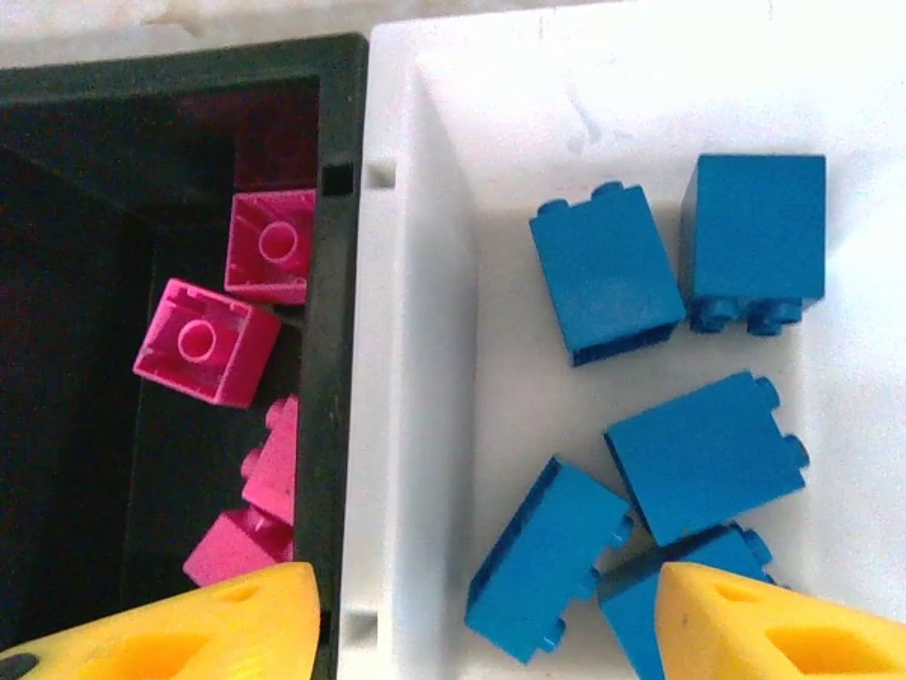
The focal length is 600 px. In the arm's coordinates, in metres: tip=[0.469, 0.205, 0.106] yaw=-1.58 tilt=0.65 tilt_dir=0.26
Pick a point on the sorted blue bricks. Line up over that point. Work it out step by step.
Sorted blue bricks: pixel (707, 455)
Where the gripper would land: (530, 549)
Offset right in the image ≈ 0.045 m
Offset up in the image ≈ 0.023 m
Image right, in the arm's axes = (cos(yaw), sin(yaw)) = (cos(-1.58), sin(-1.58)) = (-0.009, -1.000)
Image up, in the arm's axes = (-sin(yaw), cos(yaw)) = (1.000, -0.009)
Move = offset right · image right + offset up · image up = 0.045 · (-0.009, -1.000) + 0.023 · (1.000, -0.009) = (0.023, -0.045) m
New position = tip + move = (0.469, 0.205) + (0.023, -0.045) = (0.492, 0.160) m
Length of the move = √(0.023² + (-0.045)²) = 0.051 m
Already lined up (within 0.02 m)? 0.051 ≥ 0.02, so no
